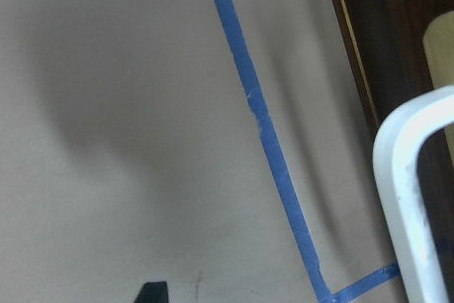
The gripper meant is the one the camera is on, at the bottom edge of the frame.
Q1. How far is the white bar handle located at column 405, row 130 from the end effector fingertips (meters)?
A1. 0.065 meters

